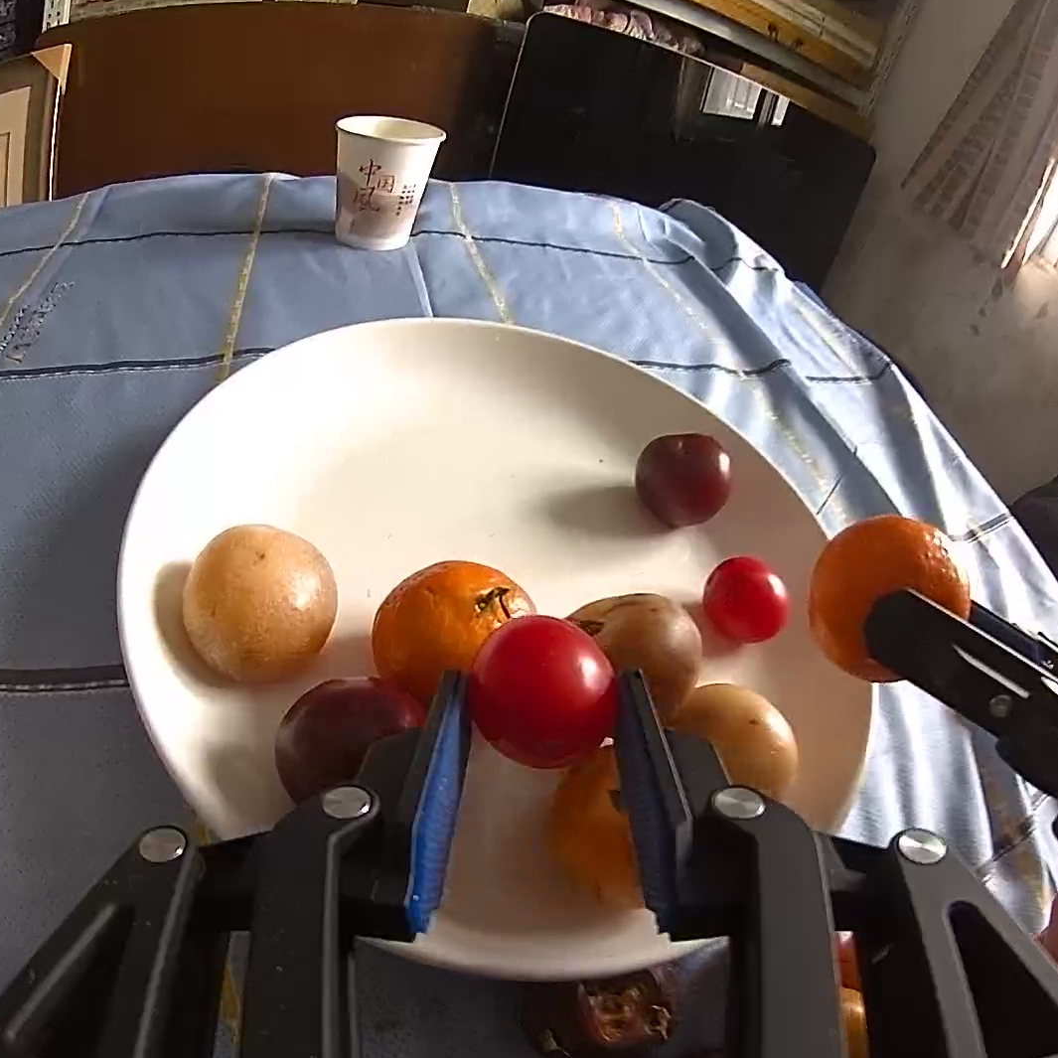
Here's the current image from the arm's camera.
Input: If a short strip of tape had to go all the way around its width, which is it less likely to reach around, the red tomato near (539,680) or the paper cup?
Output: The paper cup.
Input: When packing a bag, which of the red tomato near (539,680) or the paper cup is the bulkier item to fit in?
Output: The paper cup.
